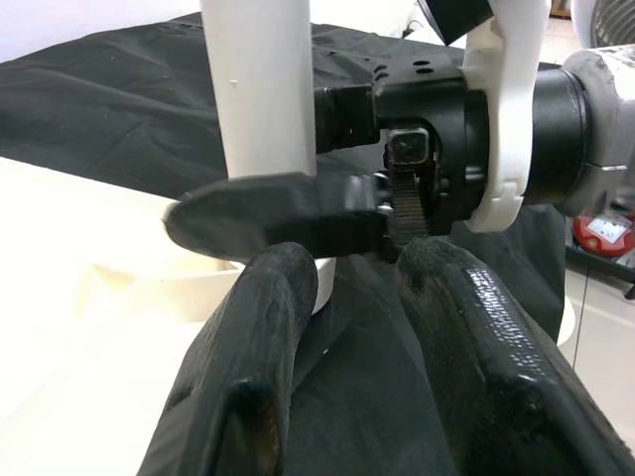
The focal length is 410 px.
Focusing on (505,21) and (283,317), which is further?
(505,21)

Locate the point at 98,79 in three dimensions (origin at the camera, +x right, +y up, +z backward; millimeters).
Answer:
(-247, 176, -443)

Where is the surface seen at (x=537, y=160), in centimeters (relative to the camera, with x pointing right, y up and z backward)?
(7.0, 2.5, -12.9)

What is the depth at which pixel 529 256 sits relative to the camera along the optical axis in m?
0.267

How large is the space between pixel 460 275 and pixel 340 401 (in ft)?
0.396

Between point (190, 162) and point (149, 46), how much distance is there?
12.96 inches

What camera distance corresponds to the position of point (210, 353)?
0.202 feet

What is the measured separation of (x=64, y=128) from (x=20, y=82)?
5.78 inches

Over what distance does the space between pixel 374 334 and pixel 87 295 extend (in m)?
0.139

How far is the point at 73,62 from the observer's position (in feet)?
1.592

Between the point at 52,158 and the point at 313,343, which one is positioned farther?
the point at 52,158

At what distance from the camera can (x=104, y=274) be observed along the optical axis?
0.633 feet

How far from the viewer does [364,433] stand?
0.163m

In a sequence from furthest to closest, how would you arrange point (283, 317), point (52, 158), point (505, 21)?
1. point (52, 158)
2. point (505, 21)
3. point (283, 317)

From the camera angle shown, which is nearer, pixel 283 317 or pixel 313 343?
pixel 283 317

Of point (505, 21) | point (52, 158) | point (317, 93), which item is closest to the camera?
point (505, 21)

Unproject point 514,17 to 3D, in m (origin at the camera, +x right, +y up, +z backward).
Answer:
(0.050, 0.057, -0.103)

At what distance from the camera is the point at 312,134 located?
158 millimetres

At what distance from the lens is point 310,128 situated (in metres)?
0.155

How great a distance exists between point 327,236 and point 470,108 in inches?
2.28

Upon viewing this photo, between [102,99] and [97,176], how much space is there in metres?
0.153

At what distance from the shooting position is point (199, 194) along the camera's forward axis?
128 millimetres

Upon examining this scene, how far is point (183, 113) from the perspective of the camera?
377 mm
